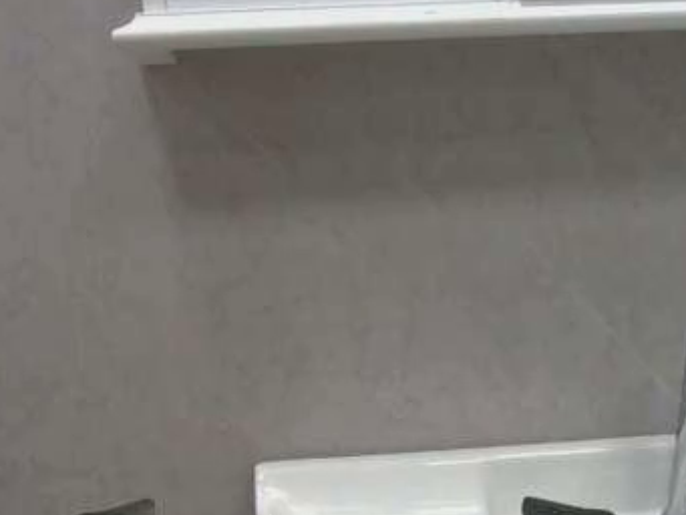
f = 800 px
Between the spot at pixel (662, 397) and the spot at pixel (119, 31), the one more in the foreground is the spot at pixel (119, 31).
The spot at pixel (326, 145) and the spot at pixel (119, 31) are 208 mm apart.
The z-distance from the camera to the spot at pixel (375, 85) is 691 mm.
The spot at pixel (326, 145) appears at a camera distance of 694 mm.
